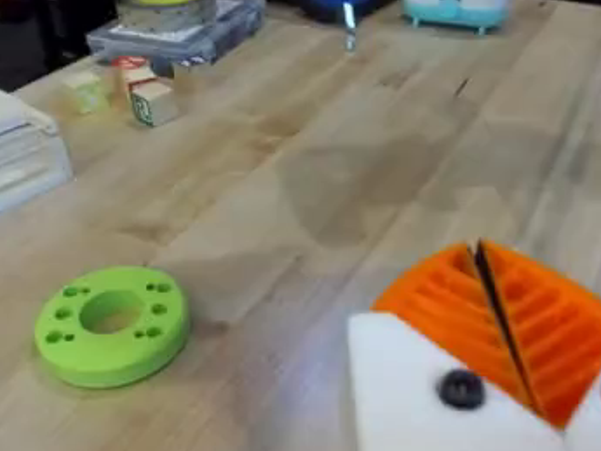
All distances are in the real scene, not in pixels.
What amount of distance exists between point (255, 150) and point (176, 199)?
0.094m

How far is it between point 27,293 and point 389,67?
0.459m

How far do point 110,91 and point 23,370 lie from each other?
38.0cm

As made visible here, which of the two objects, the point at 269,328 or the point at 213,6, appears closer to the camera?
the point at 269,328

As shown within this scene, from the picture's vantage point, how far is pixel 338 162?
55.0cm

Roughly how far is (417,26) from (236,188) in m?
0.419

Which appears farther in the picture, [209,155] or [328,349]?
[209,155]

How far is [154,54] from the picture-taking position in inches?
27.38

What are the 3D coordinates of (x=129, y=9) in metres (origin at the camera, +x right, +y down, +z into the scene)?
(-0.189, -0.239, 0.715)

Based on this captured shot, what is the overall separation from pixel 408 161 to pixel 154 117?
243 millimetres

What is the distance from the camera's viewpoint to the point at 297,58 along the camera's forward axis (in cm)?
73.8

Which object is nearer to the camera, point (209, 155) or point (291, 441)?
point (291, 441)

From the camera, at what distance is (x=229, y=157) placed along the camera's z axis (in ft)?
1.849

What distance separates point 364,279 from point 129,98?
0.341 m

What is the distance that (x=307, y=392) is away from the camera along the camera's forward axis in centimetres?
35.4

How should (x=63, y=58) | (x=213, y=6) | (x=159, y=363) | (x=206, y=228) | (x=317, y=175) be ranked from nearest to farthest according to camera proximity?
(x=159, y=363)
(x=206, y=228)
(x=317, y=175)
(x=213, y=6)
(x=63, y=58)

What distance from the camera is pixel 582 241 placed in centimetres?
45.3

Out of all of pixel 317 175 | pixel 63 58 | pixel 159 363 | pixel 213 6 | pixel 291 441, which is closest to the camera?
pixel 291 441

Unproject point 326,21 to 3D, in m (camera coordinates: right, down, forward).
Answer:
(0.035, -0.264, 0.827)

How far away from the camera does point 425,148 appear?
56.5 cm

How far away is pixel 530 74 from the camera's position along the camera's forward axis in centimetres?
68.6

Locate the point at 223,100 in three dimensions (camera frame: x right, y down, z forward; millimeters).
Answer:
(-78, -128, 654)

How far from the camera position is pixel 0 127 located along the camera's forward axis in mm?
513
